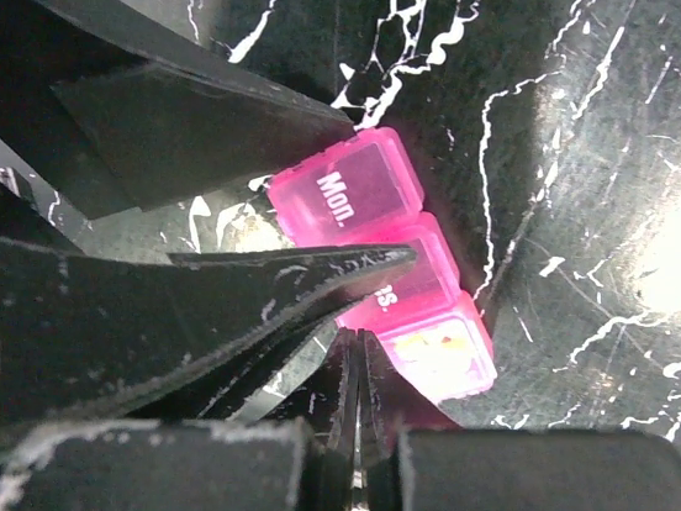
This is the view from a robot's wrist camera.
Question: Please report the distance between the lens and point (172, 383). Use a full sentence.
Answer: Along the camera's viewing axis, point (172, 383) is 6.1 cm out.

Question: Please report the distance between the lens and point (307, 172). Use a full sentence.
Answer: Along the camera's viewing axis, point (307, 172) is 13.5 cm out.

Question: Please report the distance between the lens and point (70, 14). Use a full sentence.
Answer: Along the camera's viewing axis, point (70, 14) is 8.3 cm out.

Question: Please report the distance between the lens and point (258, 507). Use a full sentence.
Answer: Along the camera's viewing axis, point (258, 507) is 3.2 cm out.

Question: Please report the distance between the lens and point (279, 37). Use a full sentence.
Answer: Along the camera's viewing axis, point (279, 37) is 14.6 cm out.

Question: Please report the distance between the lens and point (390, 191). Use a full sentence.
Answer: Along the camera's viewing axis, point (390, 191) is 13.1 cm out.

